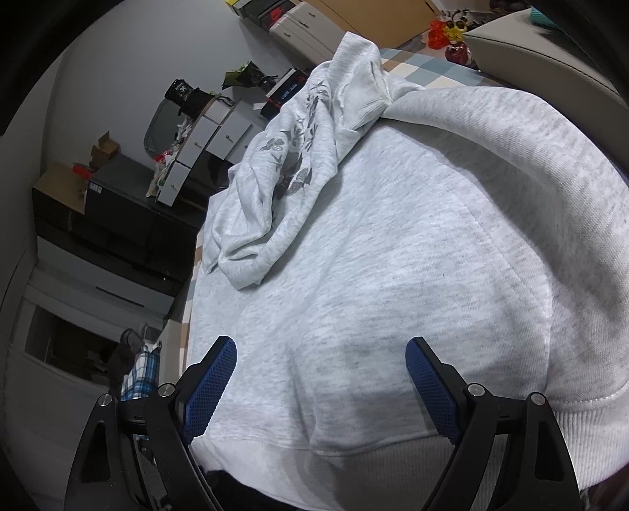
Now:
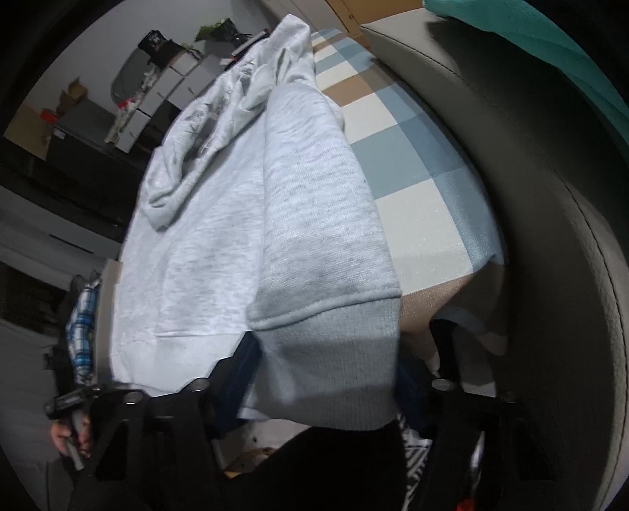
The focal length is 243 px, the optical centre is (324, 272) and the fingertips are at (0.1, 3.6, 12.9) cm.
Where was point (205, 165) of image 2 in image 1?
[315, 199]
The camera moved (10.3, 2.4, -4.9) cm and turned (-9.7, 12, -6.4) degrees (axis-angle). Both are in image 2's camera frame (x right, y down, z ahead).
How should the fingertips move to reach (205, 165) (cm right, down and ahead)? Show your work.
Match in image 1: (315, 199)
Lens distortion: too large to triangulate
Depth by eye ≈ 25.8 cm
Right of the camera ≈ -15.0 cm
Down from the camera ≈ -13.5 cm
Offset = (right, down, depth) − fingertips = (-15.0, -13.5, 25.8) − (0.1, 3.6, 12.9) = (-15.1, -17.1, 12.9) cm
Between the fingers? no
